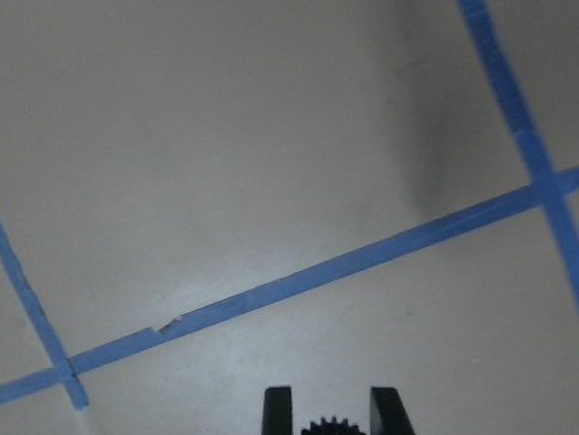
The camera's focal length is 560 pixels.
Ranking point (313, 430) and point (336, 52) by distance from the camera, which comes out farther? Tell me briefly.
Checking point (313, 430) against point (336, 52), the farther from the camera turns out to be point (336, 52).

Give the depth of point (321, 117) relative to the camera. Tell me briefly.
Looking through the camera, point (321, 117) is about 24.3 cm away.

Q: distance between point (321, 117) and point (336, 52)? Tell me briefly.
Point (321, 117) and point (336, 52) are 2.7 cm apart.

